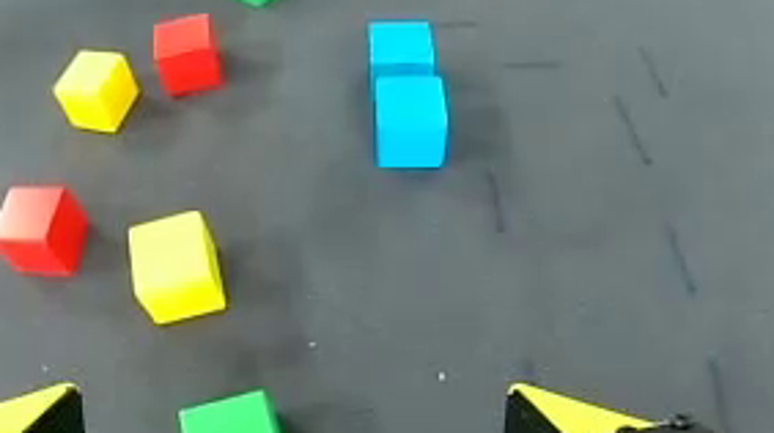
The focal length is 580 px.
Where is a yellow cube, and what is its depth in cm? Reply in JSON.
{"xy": [177, 280], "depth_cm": 20.7}
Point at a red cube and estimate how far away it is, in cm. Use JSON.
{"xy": [42, 223], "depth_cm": 22.8}
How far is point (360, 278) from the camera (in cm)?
23.5
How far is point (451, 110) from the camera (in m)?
0.284
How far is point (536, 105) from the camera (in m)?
0.281
